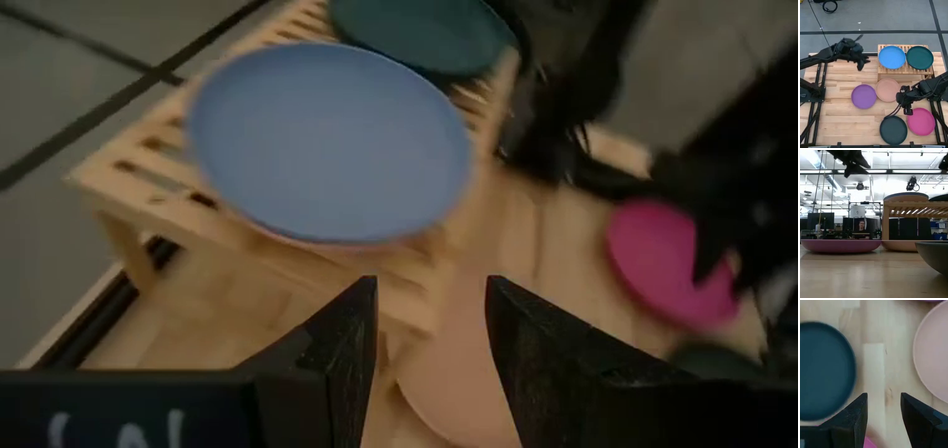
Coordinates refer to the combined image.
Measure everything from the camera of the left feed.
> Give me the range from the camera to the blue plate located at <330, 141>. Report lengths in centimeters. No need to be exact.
30 centimeters
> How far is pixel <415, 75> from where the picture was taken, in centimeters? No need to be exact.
34 centimeters
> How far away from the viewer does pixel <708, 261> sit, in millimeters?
331 millimeters
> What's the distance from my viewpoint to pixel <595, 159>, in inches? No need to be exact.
25 inches
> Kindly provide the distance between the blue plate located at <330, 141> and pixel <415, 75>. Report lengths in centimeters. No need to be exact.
10 centimeters
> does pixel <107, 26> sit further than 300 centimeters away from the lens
no
